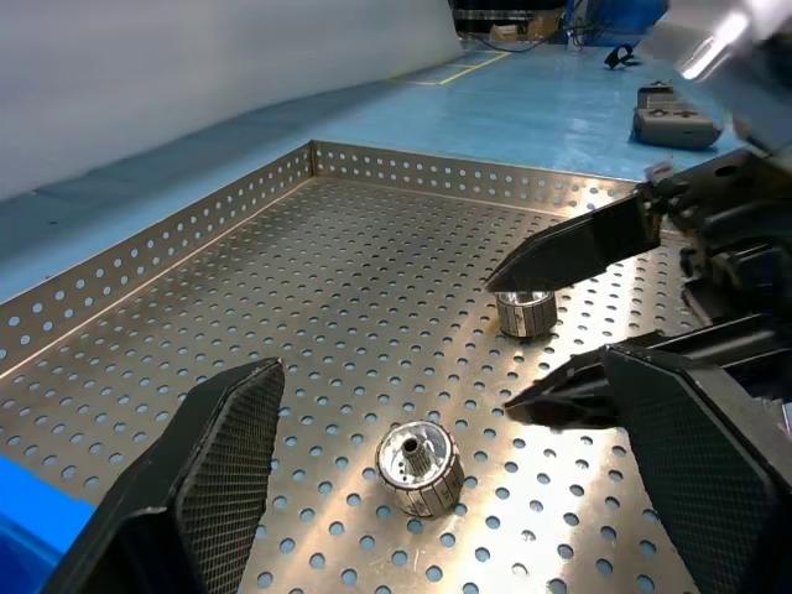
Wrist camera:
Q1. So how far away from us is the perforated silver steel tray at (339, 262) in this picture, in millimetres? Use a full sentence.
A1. The distance between the lens and the perforated silver steel tray at (339, 262) is 399 mm.

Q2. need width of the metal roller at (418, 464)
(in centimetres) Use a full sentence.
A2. The width of the metal roller at (418, 464) is 4 cm.

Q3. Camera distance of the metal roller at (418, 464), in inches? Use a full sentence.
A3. From where the picture was taken, the metal roller at (418, 464) is about 8 in away.

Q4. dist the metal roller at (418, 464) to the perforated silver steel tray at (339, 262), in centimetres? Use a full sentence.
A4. A straight line from the metal roller at (418, 464) to the perforated silver steel tray at (339, 262) would be 22 cm long.

